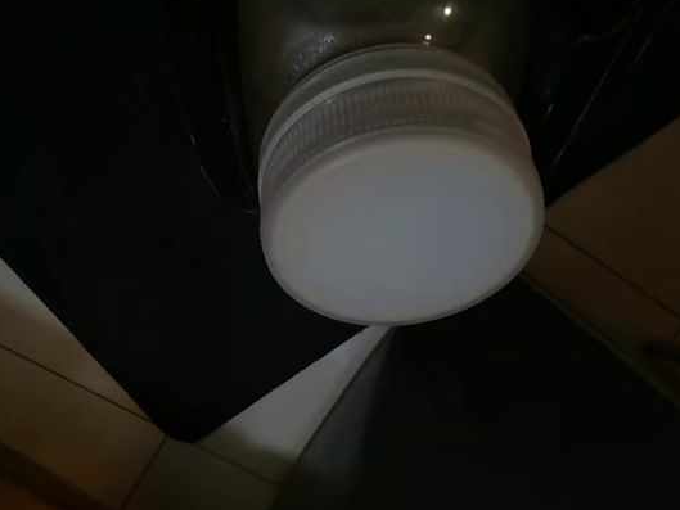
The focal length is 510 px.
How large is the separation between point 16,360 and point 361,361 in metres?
0.520

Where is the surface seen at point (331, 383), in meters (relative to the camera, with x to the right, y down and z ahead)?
(-0.014, 0.196, 0.777)

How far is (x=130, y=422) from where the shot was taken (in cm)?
78.2

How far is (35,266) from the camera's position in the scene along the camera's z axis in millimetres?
702

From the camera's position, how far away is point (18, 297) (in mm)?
718

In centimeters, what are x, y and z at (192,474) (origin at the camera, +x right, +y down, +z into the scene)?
(-24.1, 35.8, 81.2)

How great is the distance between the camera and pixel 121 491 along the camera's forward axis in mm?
812

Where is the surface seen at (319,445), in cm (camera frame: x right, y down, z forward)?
(-3.2, 28.9, 76.7)

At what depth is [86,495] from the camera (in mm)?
803

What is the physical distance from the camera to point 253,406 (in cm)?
78.4

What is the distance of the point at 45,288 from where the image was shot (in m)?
0.712

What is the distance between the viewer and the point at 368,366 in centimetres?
75.6

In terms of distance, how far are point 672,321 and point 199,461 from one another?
30.91 inches

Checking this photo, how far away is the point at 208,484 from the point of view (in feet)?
2.684
